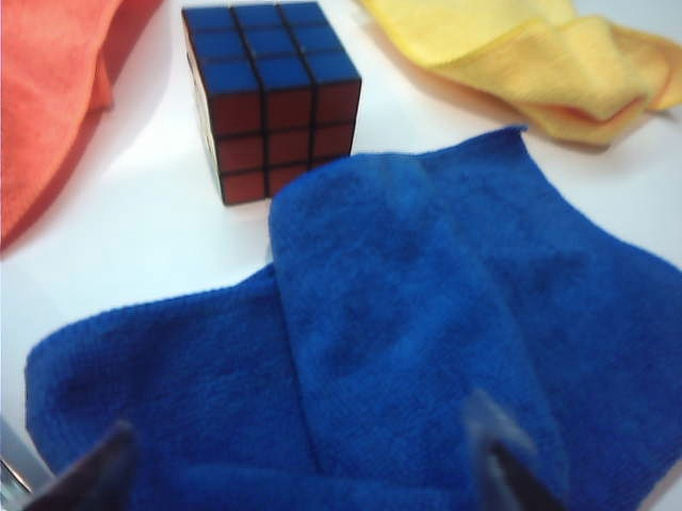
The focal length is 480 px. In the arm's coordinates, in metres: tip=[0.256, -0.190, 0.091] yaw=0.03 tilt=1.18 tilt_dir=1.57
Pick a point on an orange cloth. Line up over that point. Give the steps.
Orange cloth: at (53, 96)
Where the gripper would land: (300, 492)
Error right in the image ≈ -0.120 m
Error up in the image ≈ 0.157 m
Image right, in the arm's axes = (cos(yaw), sin(yaw)) = (cos(0.03), sin(0.03)) = (1.000, 0.030)
Image up, in the arm's axes = (-sin(yaw), cos(yaw)) = (-0.030, 1.000)
Move = error right * image right + error up * image up = -0.120 * (1.000, 0.030) + 0.157 * (-0.030, 1.000) = (-0.125, 0.153) m
Target = tip + move = (0.256, -0.190) + (-0.125, 0.153) = (0.131, -0.037) m
Length of the move = sqrt((-0.125)^2 + 0.153^2) = 0.198 m
Already lined up (within 0.02 m)? 0.198 >= 0.02, so no
